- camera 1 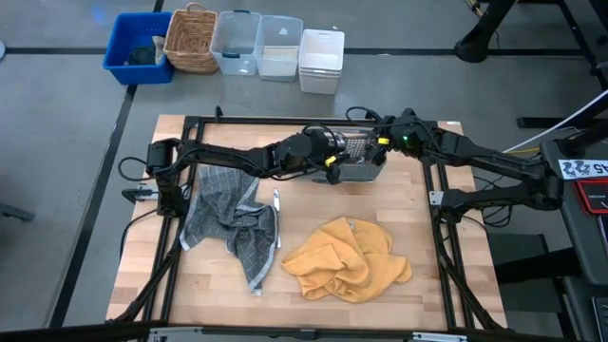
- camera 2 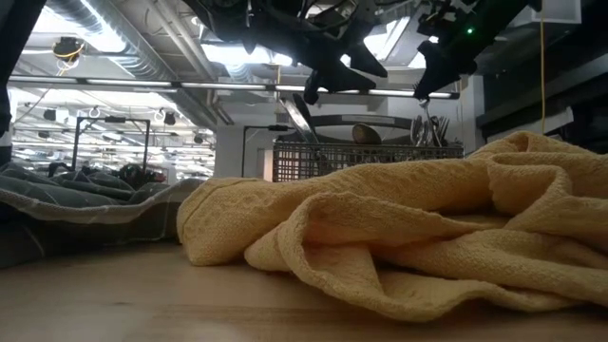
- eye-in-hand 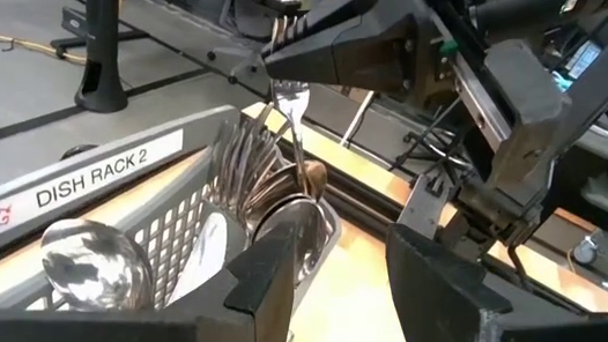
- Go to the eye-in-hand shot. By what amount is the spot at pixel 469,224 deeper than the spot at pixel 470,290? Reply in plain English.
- Roughly 38.2 cm.
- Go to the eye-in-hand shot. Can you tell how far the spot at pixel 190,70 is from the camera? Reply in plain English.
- Somewhere near 273.2 cm.
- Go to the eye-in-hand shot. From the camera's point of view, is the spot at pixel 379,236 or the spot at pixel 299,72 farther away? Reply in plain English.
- The spot at pixel 379,236 is further.
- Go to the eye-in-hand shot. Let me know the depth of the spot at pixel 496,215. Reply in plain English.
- The camera is 41.9 cm from the spot at pixel 496,215.
